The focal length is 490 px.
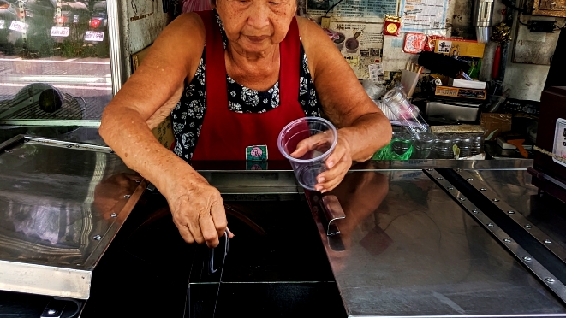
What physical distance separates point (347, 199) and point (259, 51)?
63 cm

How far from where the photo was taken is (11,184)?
1090mm

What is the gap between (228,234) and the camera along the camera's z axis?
1.07 m

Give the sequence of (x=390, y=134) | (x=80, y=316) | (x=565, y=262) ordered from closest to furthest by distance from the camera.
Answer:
1. (x=80, y=316)
2. (x=565, y=262)
3. (x=390, y=134)

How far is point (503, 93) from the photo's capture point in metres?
4.58

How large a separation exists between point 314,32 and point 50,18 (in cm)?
193

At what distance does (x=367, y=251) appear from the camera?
3.41ft

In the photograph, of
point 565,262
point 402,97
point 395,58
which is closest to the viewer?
point 565,262

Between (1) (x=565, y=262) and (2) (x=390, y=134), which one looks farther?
(2) (x=390, y=134)

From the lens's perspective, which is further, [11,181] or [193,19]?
[193,19]

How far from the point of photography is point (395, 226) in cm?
116

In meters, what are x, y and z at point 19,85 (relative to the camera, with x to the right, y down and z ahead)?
(-1.71, -0.48, 3.07)

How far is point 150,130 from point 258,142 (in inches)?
25.3

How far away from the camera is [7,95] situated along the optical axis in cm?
305

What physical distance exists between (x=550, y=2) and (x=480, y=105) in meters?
1.02

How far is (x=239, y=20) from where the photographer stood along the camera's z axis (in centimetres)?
151

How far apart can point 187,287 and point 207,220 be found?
8.5 inches

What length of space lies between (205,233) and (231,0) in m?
0.80

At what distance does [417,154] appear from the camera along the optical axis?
3808 millimetres

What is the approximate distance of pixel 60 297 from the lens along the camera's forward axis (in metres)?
0.79

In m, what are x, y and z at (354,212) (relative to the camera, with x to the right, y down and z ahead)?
(0.18, 0.13, 1.23)

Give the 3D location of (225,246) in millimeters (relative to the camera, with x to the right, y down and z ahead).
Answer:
(-136, 207, 1154)

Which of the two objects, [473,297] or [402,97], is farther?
[402,97]
